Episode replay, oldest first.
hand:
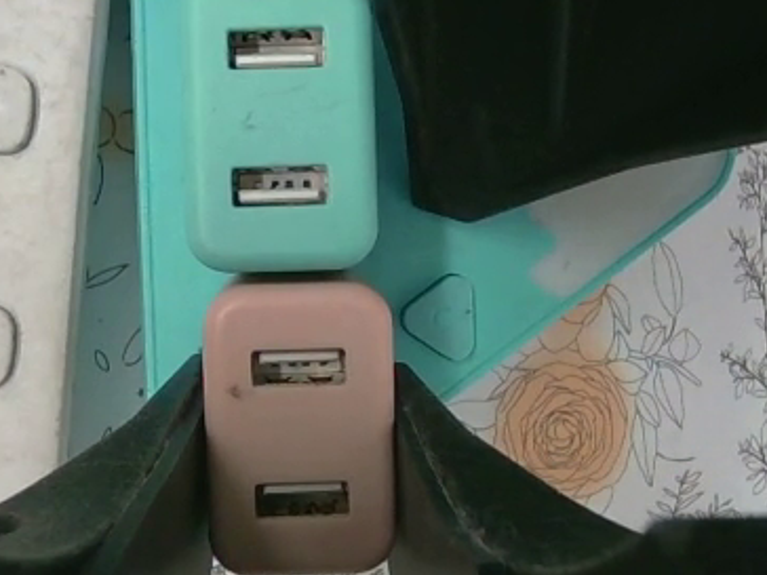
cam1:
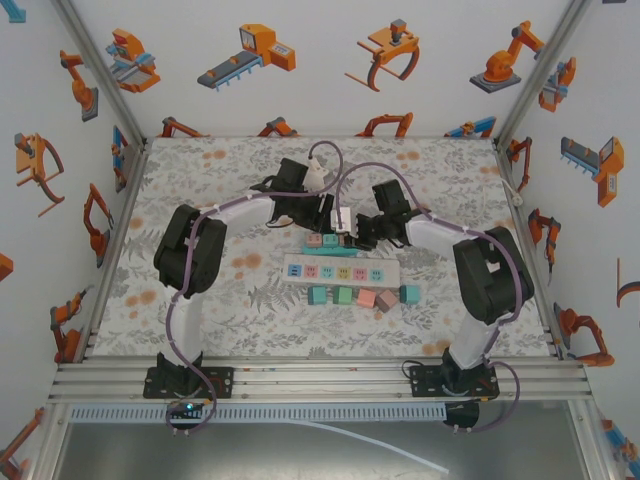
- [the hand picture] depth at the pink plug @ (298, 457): 11.2 cm
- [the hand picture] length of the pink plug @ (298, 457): 4.0 cm
